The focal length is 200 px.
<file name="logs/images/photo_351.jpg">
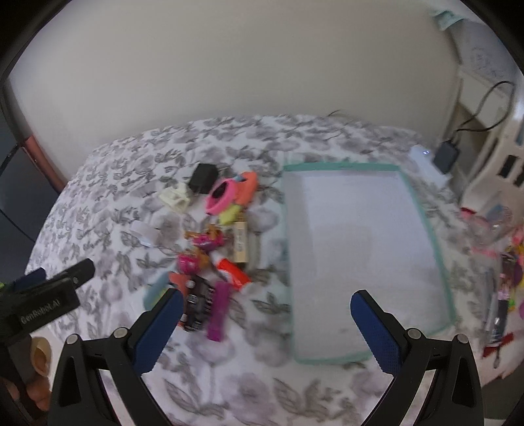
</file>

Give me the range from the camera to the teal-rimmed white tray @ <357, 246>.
26.5 cm.
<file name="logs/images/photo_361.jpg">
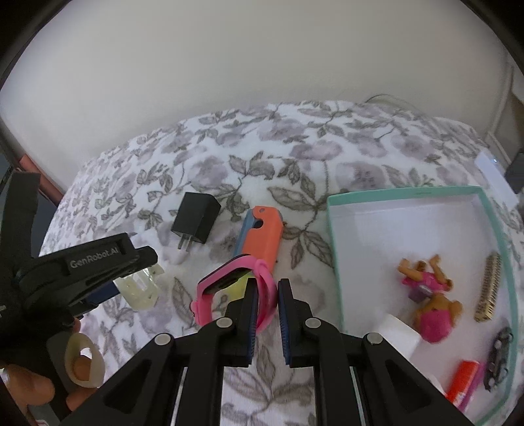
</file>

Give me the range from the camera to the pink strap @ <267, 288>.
11.0 cm.
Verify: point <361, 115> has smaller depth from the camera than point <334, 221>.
No.
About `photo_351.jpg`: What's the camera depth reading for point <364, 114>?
45.0 cm.
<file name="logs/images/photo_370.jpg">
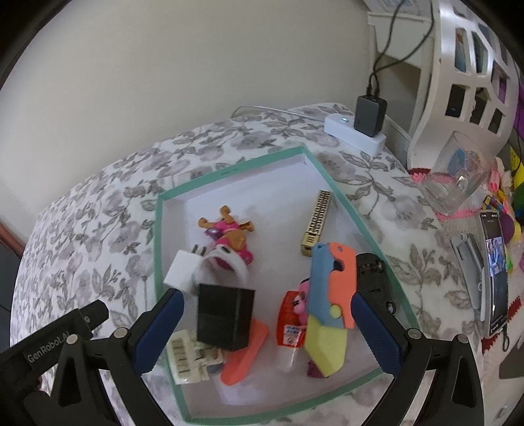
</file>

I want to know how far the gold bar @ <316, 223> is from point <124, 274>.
26.9 cm.
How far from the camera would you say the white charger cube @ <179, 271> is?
19.6 cm.
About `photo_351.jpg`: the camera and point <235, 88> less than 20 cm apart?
No.
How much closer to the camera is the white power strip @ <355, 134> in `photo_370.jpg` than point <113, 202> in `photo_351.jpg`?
9.1 cm.
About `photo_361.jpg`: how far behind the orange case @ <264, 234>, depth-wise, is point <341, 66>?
7.6 cm.
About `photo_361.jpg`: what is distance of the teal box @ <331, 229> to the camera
16.9 cm.
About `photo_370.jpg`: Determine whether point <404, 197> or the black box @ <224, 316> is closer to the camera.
The black box @ <224, 316>.
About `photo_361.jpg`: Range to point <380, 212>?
18.9 cm.
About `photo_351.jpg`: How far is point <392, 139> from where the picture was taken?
39.8 cm.
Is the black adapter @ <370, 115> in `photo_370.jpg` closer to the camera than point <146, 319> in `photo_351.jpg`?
No.
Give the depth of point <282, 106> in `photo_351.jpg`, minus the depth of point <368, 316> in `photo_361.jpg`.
33.7 cm.
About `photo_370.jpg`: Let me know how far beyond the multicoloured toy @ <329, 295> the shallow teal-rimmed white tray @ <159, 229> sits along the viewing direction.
10.3 cm.
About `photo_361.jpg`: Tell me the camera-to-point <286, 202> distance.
22.3 cm.
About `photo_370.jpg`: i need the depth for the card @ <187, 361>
14.0 cm.
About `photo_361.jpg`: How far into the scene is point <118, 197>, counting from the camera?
31.7 cm.
